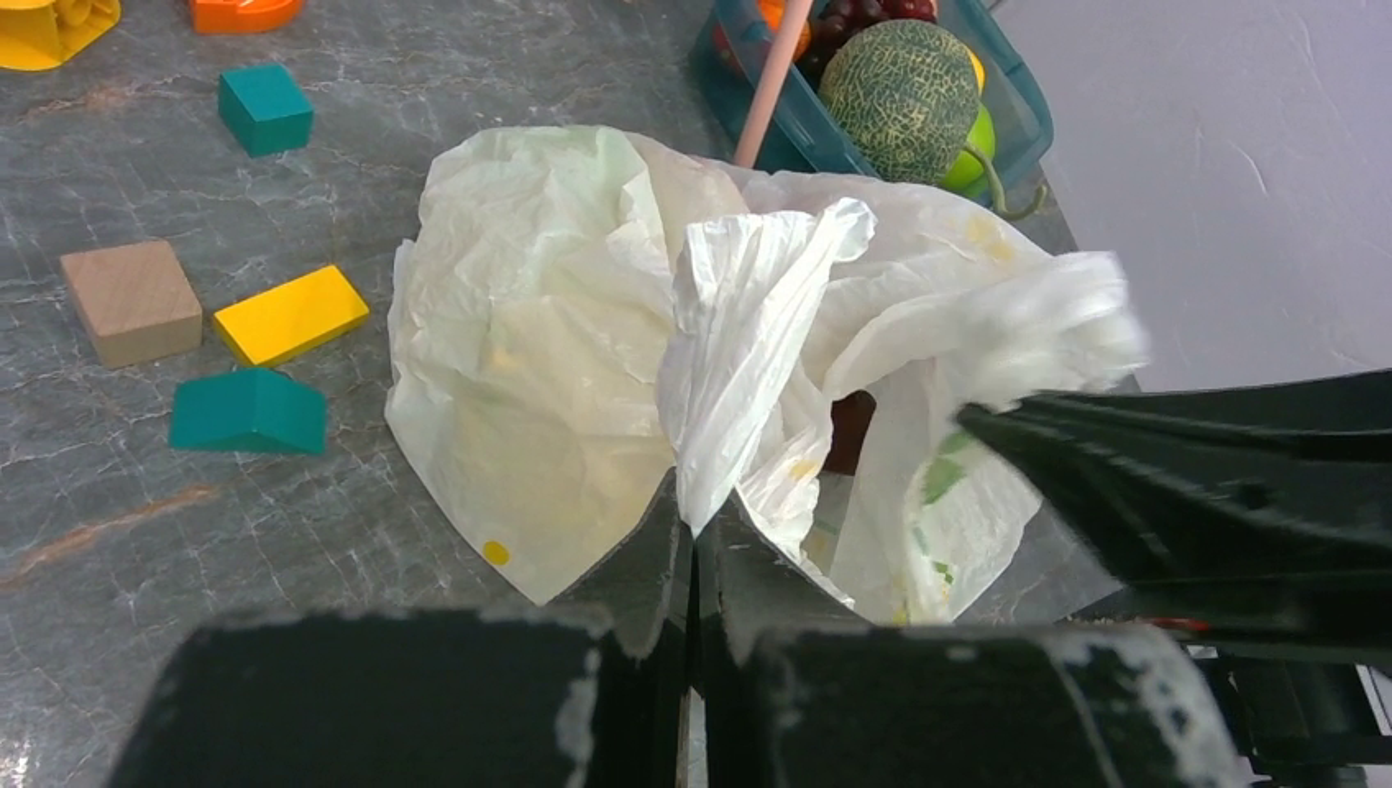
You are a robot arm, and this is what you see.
object length the small yellow block at (278, 324): 0.051 m
width of the small yellow block at (278, 324) in scene: 0.028 m
the teal block at (243, 411) measured width: 0.030 m
sensor-to-plain wooden cube at (128, 283) distance: 0.237 m
